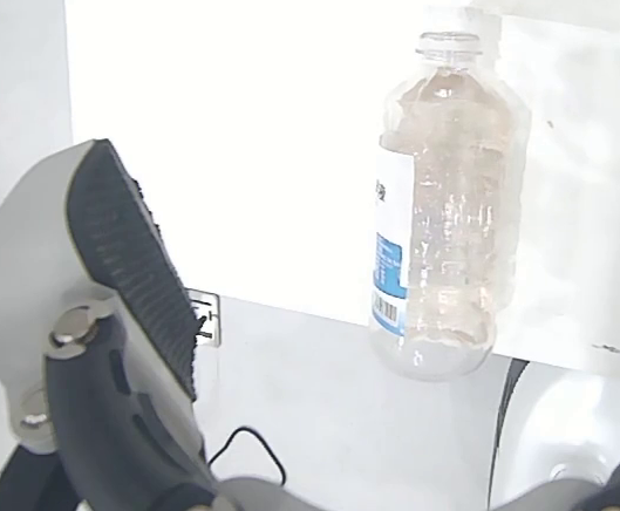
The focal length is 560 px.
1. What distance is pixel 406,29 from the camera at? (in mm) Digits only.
277
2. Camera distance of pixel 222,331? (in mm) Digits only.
1156
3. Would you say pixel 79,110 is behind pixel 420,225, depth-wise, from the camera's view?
yes
